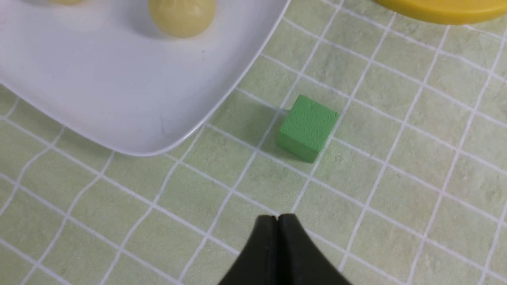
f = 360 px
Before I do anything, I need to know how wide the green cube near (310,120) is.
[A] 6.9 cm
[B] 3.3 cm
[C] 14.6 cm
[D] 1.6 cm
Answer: B
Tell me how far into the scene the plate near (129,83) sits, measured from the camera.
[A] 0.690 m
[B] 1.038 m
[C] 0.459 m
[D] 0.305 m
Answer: D
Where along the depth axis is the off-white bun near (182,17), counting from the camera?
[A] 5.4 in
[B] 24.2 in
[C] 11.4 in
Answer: C
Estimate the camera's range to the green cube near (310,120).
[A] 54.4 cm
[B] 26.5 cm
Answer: B
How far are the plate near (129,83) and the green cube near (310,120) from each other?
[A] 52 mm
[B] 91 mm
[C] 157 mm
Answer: C
